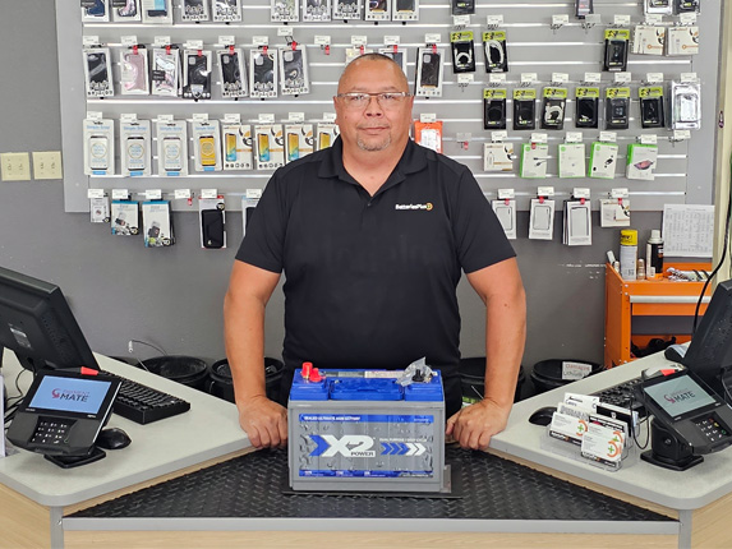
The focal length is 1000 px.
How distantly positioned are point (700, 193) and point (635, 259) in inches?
18.1

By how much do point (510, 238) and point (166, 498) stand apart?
2847mm

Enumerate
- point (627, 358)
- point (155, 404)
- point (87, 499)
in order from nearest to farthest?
point (87, 499) < point (155, 404) < point (627, 358)

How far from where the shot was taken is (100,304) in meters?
5.11

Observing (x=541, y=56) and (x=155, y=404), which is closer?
(x=155, y=404)

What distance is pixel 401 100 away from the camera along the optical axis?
9.63ft

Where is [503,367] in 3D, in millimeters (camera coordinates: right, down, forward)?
(398, 267, 2863)

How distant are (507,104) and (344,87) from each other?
204cm

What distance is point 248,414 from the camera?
2.71 m

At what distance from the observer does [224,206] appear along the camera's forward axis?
193 inches

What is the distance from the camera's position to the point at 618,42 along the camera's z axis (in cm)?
469

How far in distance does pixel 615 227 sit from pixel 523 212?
18.3 inches

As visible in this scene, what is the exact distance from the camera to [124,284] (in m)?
5.09

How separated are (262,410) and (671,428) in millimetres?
1079

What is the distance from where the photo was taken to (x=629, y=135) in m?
4.84

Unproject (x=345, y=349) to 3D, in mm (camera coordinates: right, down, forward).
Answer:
(-63, 230, 3059)

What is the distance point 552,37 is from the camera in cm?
476

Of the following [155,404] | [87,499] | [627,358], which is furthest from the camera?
[627,358]

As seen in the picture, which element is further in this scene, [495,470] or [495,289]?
[495,289]

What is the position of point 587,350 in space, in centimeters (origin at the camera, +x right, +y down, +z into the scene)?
(113, 39, 508)

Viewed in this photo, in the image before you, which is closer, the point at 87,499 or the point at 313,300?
the point at 87,499

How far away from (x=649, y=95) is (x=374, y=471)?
3.02 meters

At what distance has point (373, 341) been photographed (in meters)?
3.05
